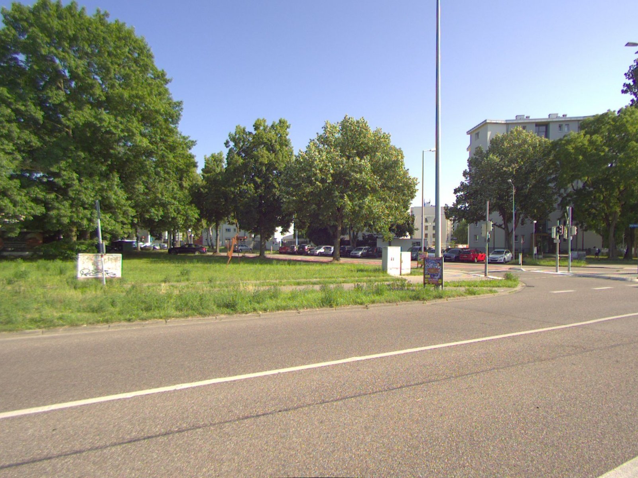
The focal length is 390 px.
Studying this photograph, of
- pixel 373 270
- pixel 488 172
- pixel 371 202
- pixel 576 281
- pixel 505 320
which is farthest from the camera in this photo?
pixel 488 172

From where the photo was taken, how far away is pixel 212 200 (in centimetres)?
4035

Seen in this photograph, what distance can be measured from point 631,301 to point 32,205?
113 ft

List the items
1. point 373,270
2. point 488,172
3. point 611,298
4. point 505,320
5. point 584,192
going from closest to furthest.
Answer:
point 505,320, point 611,298, point 373,270, point 584,192, point 488,172

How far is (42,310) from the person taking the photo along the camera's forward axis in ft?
24.5

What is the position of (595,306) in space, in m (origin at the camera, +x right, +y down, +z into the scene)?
(6.89, 1.63, 9.71)

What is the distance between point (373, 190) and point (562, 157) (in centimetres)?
2863

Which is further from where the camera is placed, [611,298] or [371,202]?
[371,202]

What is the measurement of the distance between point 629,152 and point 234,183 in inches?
1601

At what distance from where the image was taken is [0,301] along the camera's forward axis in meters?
8.21

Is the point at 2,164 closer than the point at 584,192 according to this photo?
Yes

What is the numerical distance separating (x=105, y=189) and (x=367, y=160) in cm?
1980

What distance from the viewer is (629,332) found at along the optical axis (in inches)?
275

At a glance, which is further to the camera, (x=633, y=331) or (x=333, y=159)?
(x=333, y=159)

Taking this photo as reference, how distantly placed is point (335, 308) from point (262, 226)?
31.9 metres

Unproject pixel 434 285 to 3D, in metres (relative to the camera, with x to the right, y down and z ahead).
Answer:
(3.76, 1.45, 12.71)

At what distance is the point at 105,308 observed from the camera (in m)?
8.37

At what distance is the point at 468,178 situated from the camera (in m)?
59.8

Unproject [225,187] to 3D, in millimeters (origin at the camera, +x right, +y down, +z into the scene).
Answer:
(-10667, -5624, 44847)

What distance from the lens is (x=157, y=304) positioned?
8629 millimetres

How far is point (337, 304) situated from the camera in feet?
32.7

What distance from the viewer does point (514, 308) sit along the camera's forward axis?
31.8 ft

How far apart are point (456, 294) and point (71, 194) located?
28714 mm
